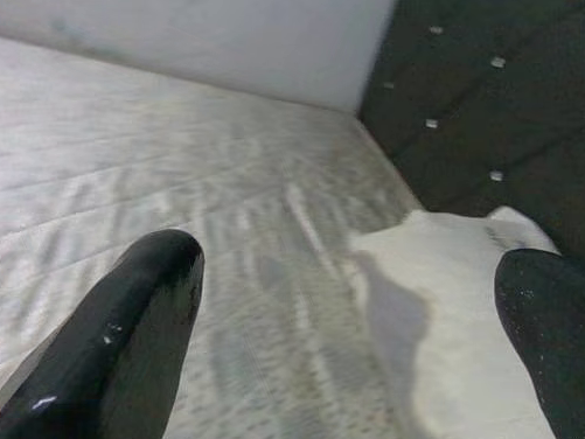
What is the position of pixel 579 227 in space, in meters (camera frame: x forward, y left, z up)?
(0.688, -0.432, -0.011)

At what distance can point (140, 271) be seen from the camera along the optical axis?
82mm

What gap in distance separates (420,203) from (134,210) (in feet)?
2.042

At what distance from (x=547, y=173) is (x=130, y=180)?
70.4 centimetres

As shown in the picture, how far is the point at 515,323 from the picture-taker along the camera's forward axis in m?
0.093

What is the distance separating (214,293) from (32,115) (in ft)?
1.819

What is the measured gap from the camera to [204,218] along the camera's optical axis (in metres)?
0.812

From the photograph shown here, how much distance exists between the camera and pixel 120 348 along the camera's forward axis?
66 mm

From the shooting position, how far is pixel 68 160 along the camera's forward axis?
84.1 cm

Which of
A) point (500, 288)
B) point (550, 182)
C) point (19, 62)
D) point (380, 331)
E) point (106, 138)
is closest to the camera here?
point (500, 288)

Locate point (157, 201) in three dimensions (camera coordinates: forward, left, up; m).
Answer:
(0.814, 0.226, 0.030)

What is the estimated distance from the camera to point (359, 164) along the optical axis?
117.5cm

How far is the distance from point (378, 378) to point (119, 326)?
0.605 metres

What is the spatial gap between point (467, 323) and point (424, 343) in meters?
0.055

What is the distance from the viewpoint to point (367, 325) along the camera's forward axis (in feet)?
2.161

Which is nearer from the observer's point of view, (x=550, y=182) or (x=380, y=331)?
(x=380, y=331)

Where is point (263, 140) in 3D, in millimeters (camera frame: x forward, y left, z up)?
(1138, 68, 186)

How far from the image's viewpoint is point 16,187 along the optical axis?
744 mm

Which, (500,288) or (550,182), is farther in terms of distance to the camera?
(550,182)

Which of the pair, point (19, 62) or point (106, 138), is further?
point (19, 62)

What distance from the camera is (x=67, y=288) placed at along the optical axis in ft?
1.985

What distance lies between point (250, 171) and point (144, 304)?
3.051 feet

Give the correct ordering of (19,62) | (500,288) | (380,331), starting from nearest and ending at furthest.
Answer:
(500,288) → (380,331) → (19,62)
